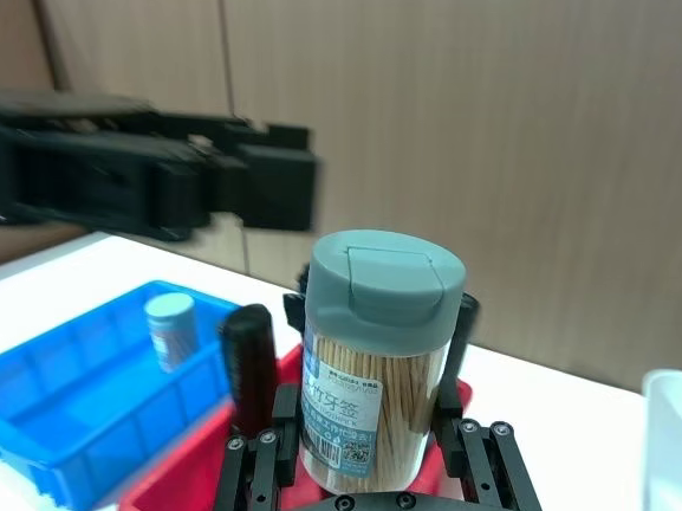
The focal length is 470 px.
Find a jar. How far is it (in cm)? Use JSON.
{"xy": [384, 291], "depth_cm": 11.2}
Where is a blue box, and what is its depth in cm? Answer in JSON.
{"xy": [79, 405], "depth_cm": 48.0}
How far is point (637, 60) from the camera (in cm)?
40.5
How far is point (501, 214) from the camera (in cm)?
51.6
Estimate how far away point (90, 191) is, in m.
0.10
